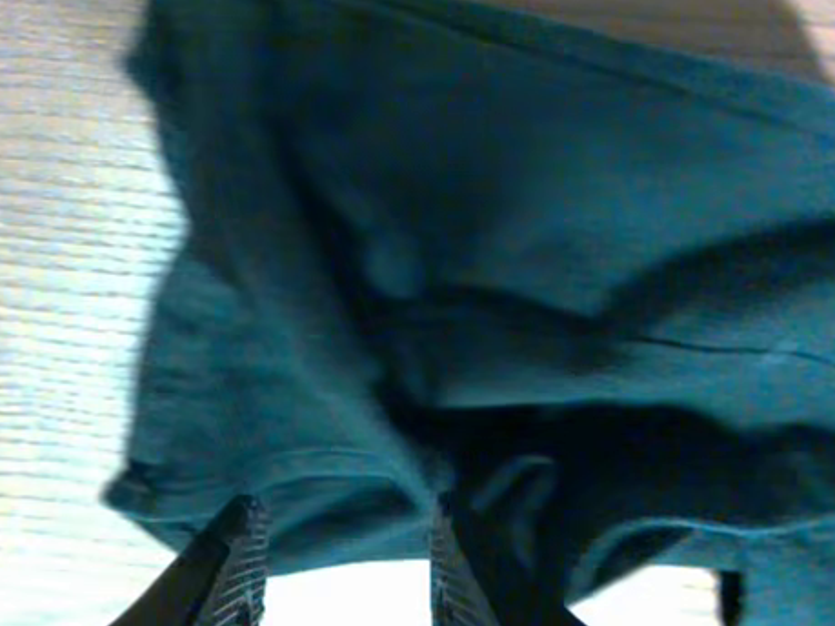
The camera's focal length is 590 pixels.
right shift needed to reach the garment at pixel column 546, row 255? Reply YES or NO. YES
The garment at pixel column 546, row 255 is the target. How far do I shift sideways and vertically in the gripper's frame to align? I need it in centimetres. right: 4.7 cm and up: 2.7 cm
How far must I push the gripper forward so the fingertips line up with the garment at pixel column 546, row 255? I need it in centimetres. 5.1 cm
